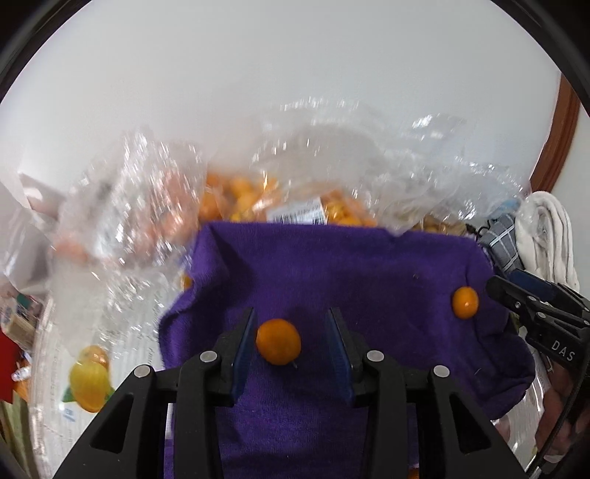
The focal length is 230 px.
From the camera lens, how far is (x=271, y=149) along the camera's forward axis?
7.67 inches

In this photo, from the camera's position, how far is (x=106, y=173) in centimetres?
15.5

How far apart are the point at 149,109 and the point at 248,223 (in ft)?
0.68

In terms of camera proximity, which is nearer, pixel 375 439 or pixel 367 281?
pixel 375 439

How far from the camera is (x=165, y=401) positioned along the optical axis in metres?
0.06

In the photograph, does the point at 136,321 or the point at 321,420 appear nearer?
the point at 321,420

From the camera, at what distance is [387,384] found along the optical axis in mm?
61

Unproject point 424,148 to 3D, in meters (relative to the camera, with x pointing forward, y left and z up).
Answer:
(0.213, -0.158, 0.127)

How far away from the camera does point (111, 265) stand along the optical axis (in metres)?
0.17

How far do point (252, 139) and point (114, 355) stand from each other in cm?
25.3

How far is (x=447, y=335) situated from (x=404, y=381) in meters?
0.17

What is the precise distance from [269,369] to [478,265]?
27.0cm

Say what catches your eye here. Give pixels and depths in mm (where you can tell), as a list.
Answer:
- fruit-print table cover (89, 379)
- purple cloth (332, 265): 217 mm

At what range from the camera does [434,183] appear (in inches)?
9.02

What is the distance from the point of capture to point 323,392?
0.468 feet

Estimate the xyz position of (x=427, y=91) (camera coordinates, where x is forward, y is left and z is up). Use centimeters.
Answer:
(18.0, -16.3, 19.7)

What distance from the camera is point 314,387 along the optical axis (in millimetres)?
145

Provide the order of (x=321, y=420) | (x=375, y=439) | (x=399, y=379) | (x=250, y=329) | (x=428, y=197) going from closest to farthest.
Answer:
1. (x=375, y=439)
2. (x=399, y=379)
3. (x=250, y=329)
4. (x=321, y=420)
5. (x=428, y=197)
